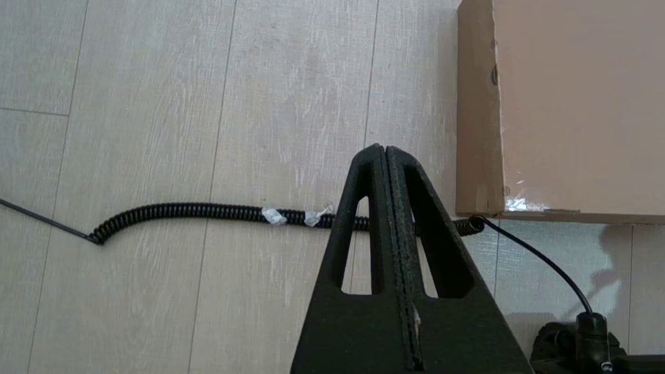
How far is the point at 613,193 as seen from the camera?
0.498 m

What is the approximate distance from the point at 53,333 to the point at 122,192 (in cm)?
21.5

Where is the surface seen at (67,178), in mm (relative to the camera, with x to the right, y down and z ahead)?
(-377, -13, 644)

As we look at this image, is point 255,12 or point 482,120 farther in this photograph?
point 255,12

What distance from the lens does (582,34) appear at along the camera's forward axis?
526 mm

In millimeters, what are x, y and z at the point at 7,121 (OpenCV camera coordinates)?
(-463, -94, 645)

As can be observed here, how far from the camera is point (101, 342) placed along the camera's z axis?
63.0 cm

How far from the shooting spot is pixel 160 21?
0.654 m

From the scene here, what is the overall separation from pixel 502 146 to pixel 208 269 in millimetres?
426

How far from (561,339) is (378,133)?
362mm

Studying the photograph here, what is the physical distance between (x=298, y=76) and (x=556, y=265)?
46.7 centimetres

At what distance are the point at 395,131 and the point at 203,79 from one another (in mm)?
289

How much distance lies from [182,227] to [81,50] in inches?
11.66

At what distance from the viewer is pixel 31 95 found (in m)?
0.647

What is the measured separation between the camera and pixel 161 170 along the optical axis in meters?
0.648

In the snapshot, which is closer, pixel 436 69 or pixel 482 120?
pixel 482 120

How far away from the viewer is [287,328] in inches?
25.04

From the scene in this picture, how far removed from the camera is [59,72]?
2.129 feet

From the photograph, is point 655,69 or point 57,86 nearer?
point 655,69

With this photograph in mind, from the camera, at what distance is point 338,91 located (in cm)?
65.7

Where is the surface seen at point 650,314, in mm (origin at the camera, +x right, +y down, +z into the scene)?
(464, 187, 641)
